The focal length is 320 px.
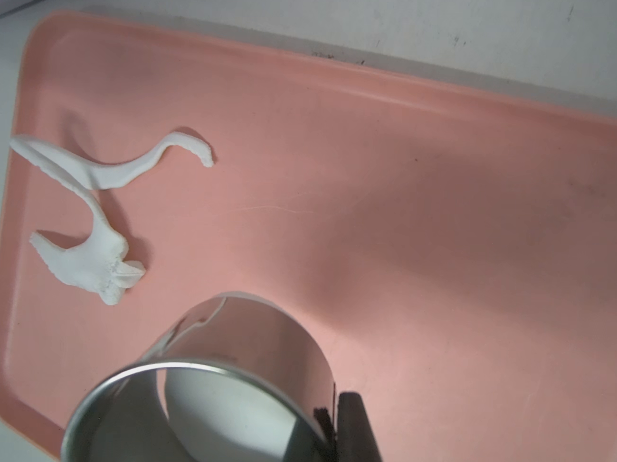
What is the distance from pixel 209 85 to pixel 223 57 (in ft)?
0.053

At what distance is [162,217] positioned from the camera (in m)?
0.194

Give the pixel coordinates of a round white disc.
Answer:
[222,420]

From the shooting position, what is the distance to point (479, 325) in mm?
149

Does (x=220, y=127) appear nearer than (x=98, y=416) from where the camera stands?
No

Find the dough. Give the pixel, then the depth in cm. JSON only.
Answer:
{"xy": [88, 260], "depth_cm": 20.4}

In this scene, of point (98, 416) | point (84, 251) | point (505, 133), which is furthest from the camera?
point (84, 251)

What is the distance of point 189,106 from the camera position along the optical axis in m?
0.183

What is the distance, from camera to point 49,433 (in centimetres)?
23.2

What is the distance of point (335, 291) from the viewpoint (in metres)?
0.166

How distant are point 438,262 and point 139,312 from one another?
7.13 inches

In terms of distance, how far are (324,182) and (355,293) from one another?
0.055 metres

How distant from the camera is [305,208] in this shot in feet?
0.550

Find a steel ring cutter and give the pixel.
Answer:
(266, 345)

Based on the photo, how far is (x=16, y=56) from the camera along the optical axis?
223 millimetres

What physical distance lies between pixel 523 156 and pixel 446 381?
10.2cm

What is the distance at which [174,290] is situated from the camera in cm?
19.5

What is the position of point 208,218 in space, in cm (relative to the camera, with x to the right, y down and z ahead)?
(-5.8, -0.7, 18.5)

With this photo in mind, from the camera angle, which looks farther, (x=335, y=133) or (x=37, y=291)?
(x=37, y=291)

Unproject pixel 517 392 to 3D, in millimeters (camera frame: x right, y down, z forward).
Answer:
(94, 68, 148)
